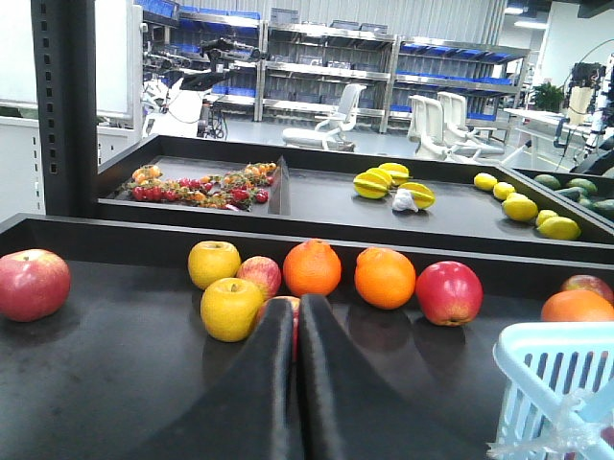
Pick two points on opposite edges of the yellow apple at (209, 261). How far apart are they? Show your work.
True span ≈ 7.6 cm
Edge pixels: (189, 271), (236, 250)
Span in pixels = √((236 − 189)² + (271 − 250)²) = 51 px
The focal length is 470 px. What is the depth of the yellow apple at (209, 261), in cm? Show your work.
Depth = focal length × true span ÷ span in pixels = 470 × 7.6 ÷ 51 = 70.0 cm
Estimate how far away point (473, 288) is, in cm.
66.5
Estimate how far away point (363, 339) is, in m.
0.643
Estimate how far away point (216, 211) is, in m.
0.874
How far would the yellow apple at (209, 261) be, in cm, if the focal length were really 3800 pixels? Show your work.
Depth = focal length × true span ÷ span in pixels = 3800 × 7.6 ÷ 51 = 566.3 cm
